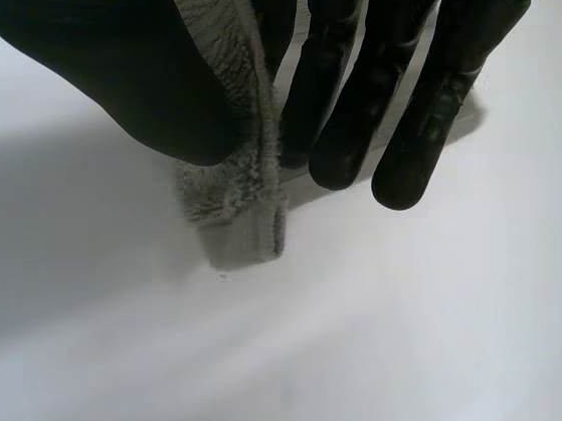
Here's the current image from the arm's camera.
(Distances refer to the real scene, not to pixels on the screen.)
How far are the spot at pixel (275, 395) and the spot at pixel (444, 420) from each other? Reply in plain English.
13.7 cm

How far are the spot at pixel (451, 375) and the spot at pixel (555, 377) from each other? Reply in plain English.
13.1 cm

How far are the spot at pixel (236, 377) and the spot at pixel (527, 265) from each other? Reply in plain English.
28.9 cm

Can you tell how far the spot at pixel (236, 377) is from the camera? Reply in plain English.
Roughly 21.7 cm.

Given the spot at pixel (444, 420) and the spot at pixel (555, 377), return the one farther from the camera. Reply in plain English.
The spot at pixel (555, 377) sits farther back.

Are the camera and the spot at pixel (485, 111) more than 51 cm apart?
No.

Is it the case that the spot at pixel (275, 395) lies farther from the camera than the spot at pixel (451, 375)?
No.

